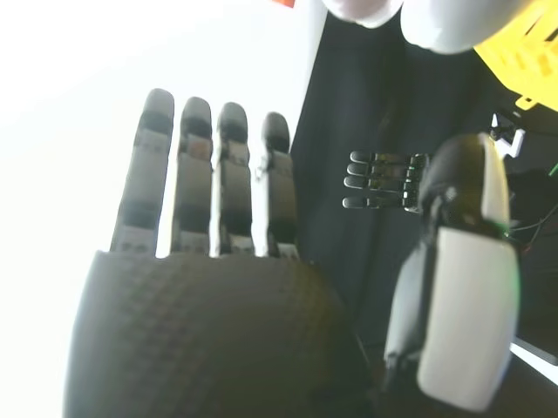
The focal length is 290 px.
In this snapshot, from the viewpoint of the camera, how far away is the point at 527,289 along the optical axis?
2.025 ft

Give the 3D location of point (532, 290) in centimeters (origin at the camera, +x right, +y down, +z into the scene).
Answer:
(52.3, 13.0, 60.6)

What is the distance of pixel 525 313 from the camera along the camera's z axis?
0.63 metres

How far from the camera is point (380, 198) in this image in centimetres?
48.8

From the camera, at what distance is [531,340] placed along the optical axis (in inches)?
22.90

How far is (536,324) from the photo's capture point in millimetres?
604

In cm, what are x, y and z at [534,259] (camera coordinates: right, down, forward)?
(50.9, 6.0, 58.5)

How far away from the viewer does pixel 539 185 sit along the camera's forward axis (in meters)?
0.49

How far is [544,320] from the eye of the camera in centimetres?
58.9

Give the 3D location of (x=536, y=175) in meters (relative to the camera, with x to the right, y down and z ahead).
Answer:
(0.447, -0.098, 0.509)

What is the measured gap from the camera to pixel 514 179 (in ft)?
1.67

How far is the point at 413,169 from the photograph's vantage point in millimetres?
482
